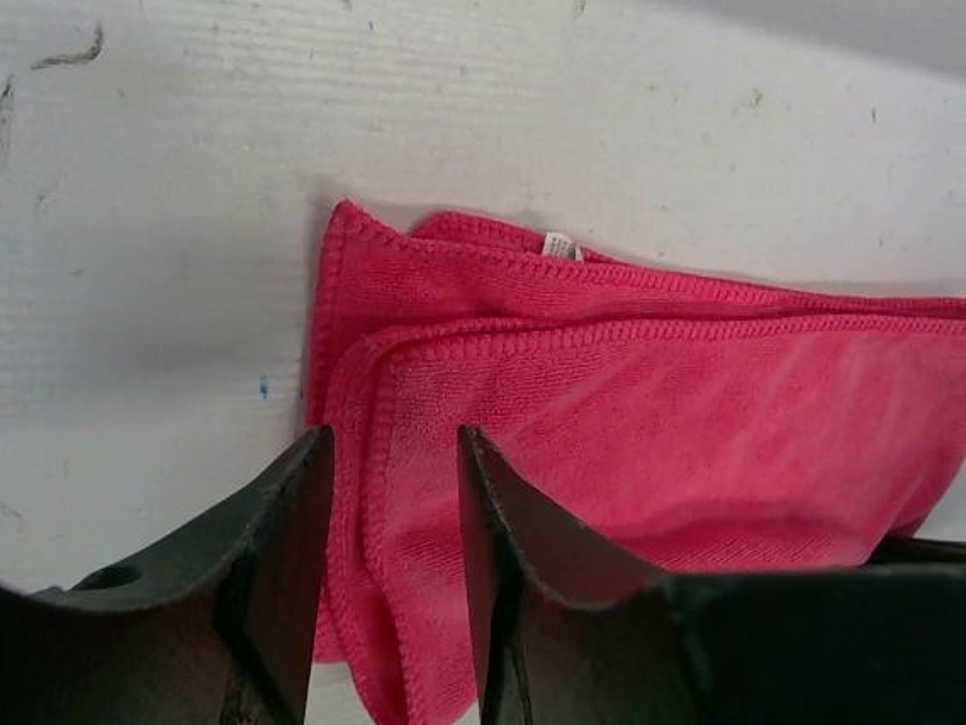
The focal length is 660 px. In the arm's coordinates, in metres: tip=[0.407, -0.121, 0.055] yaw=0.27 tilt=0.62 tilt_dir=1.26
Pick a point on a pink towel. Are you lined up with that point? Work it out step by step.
Pink towel: at (722, 423)
Where the gripper would land if it went straight down: (362, 384)
Offset right in the image ≈ 0.132 m
Offset up in the image ≈ -0.039 m
Image right, in the arm's axes = (cos(yaw), sin(yaw)) = (cos(0.27), sin(0.27)) = (0.964, 0.267)
Image up, in the arm's axes = (-sin(yaw), cos(yaw)) = (-0.267, 0.964)
Move = offset right × image right + offset up × image up = 0.132 × (0.964, 0.267) + (-0.039) × (-0.267, 0.964) = (0.138, -0.002) m
Target = tip + move = (0.407, -0.121) + (0.138, -0.002) = (0.545, -0.123) m
Distance to move = √(0.138² + (-0.002)²) = 0.138 m
Lined up (within 0.02 m)? 0.138 ≥ 0.02, so no
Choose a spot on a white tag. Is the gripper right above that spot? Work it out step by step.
White tag: at (561, 245)
Where the gripper would land if it went straight down: (362, 384)
Offset right in the image ≈ 0.060 m
Offset up in the image ≈ 0.031 m
Image right, in the arm's axes = (cos(yaw), sin(yaw)) = (cos(0.27), sin(0.27)) = (0.964, 0.267)
Image up, in the arm's axes = (-sin(yaw), cos(yaw)) = (-0.267, 0.964)
Move = offset right × image right + offset up × image up = 0.060 × (0.964, 0.267) + 0.031 × (-0.267, 0.964) = (0.050, 0.046) m
Target = tip + move = (0.407, -0.121) + (0.050, 0.046) = (0.457, -0.075) m
Distance to move = √(0.050² + 0.046²) = 0.068 m
Lined up (within 0.02 m)? 0.068 ≥ 0.02, so no
